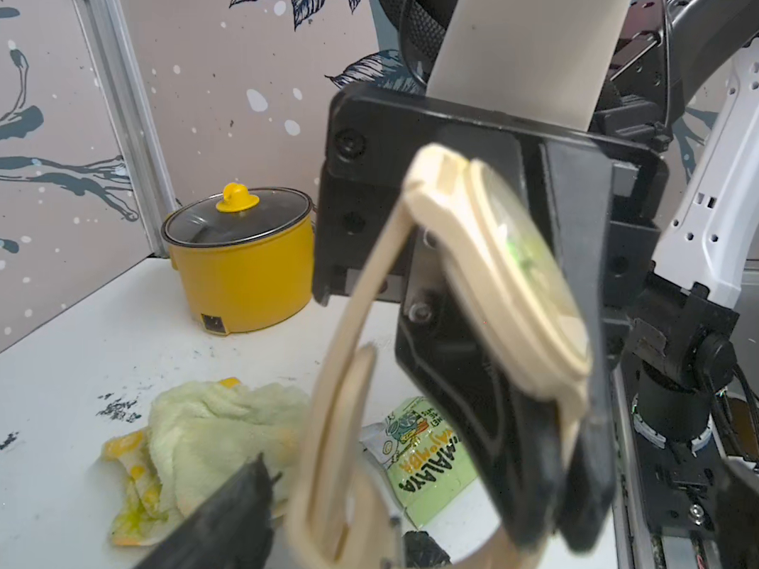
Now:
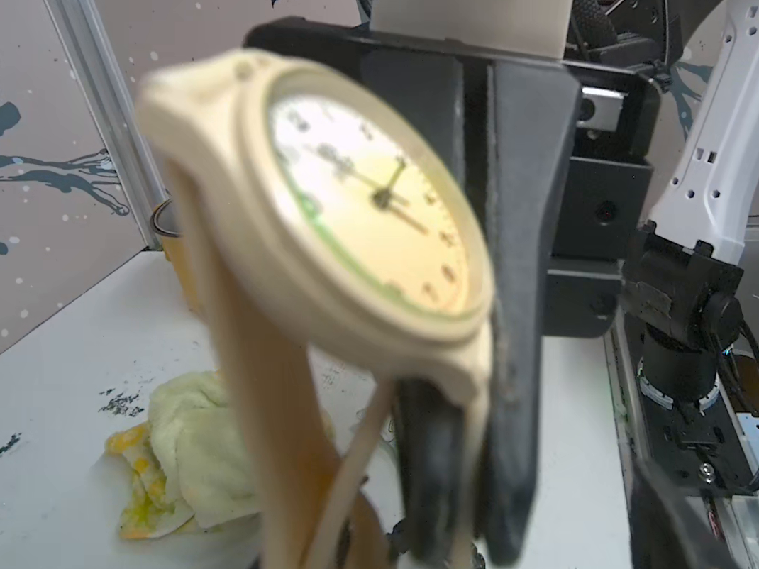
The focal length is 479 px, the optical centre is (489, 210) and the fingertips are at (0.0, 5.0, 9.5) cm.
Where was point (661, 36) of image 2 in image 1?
[663, 100]
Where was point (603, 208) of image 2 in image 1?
[618, 262]
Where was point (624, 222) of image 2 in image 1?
[633, 273]
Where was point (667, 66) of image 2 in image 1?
[668, 126]
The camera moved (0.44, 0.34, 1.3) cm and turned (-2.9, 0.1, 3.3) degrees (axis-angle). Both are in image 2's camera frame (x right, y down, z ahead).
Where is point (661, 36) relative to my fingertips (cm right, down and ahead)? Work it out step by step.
Match in image 1: (663, 100)
Lens distortion: small, but non-square pixels can throw off triangulation
Depth ≈ 23.8 cm
Right of the camera ≈ 8.6 cm
Down from the camera ≈ -8.1 cm
Offset = (right, down, depth) - fingertips = (8.6, -8.1, 23.8) - (0.0, 5.0, 9.5) = (8.6, -13.1, 14.3) cm
Would the fingertips close on that exact spot? no
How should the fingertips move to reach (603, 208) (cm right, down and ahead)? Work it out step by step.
Match in image 1: (618, 262)
Lens distortion: small, but non-square pixels can throw off triangulation
Depth ≈ 13.3 cm
Right of the camera = (x - centre x) · depth / focal length = (603 - 489) · 13.3 / 479 = 3.2 cm
Down from the camera = (y - centre y) · depth / focal length = (208 - 210) · 13.3 / 479 = -0.1 cm
Offset = (right, down, depth) - fingertips = (3.2, -0.1, 13.3) - (0.0, 5.0, 9.5) = (3.2, -5.1, 3.8) cm
Would the fingertips close on that exact spot? no
